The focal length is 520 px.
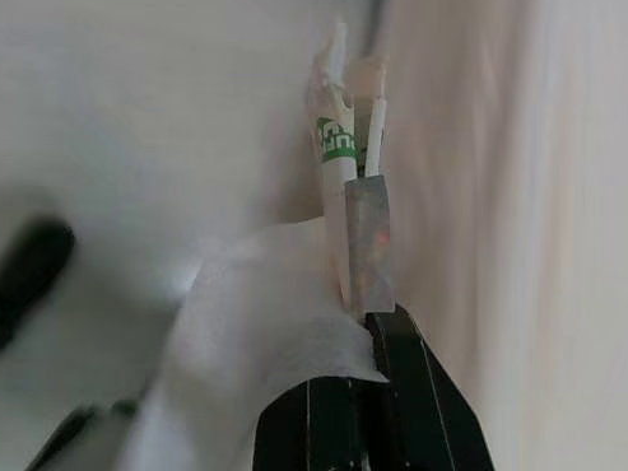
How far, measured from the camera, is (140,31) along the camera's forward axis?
2.824 feet

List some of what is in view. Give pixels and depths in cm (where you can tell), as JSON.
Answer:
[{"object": "white tissue", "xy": [246, 363]}, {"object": "paper wrapper", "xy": [347, 171], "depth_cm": 10.3}]

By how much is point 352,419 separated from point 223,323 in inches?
1.93

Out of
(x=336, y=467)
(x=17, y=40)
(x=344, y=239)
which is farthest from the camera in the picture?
(x=17, y=40)

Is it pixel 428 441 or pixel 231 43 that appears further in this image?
pixel 231 43

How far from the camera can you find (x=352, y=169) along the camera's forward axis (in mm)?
104

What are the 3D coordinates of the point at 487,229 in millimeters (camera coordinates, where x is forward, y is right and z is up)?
(244, 82, 3)

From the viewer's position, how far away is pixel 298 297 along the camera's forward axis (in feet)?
0.34

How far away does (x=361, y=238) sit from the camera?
96 millimetres

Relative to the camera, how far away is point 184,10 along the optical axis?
866mm

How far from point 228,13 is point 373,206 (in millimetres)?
869

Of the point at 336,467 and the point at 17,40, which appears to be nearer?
the point at 336,467

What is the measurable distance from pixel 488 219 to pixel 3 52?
907 mm

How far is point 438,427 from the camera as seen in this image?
6.9 centimetres

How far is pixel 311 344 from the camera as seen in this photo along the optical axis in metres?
0.09

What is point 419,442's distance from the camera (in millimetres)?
67

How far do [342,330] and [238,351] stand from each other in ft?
0.10

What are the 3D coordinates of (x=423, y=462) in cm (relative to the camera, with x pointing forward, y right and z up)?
(6.5, 1.4, -2.9)
